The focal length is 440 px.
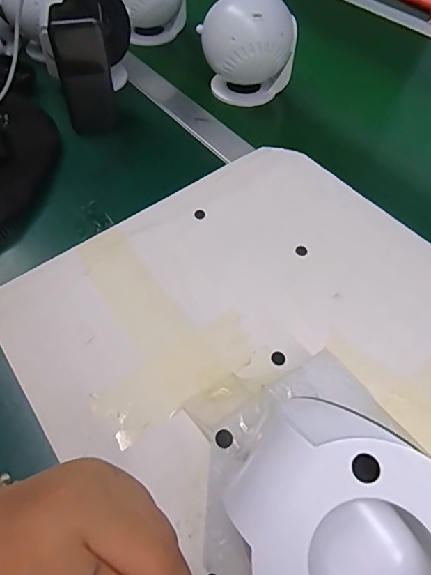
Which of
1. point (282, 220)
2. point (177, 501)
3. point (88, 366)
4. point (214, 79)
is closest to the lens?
point (177, 501)

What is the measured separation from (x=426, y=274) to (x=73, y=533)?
13.38 inches

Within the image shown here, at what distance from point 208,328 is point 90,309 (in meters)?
0.10

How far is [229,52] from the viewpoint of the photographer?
18.57 inches

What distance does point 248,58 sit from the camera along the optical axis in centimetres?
47.0

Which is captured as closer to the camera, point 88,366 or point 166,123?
point 88,366

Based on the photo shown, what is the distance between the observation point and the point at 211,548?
0.25 metres

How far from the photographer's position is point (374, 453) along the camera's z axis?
180mm

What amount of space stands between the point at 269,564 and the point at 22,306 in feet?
0.89

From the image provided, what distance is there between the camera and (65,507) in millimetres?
171

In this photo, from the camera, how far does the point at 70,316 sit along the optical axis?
14.11 inches

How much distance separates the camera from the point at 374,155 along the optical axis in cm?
134.9

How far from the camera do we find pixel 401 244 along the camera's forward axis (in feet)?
1.35

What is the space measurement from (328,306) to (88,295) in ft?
0.65

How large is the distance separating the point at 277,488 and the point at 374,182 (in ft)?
4.38

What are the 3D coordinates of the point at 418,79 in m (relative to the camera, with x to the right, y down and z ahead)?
(0.550, -0.568, 1.160)

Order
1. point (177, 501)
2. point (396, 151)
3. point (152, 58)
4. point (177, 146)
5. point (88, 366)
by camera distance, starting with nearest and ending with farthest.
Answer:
point (177, 501), point (88, 366), point (177, 146), point (152, 58), point (396, 151)

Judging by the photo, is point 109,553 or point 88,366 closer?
point 109,553

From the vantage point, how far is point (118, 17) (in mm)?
507

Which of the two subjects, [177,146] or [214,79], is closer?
[177,146]

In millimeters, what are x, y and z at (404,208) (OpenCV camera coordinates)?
(567, -248, 1343)

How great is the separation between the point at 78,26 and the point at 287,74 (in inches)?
10.41

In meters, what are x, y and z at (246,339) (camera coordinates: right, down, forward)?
(0.023, 0.037, 0.356)
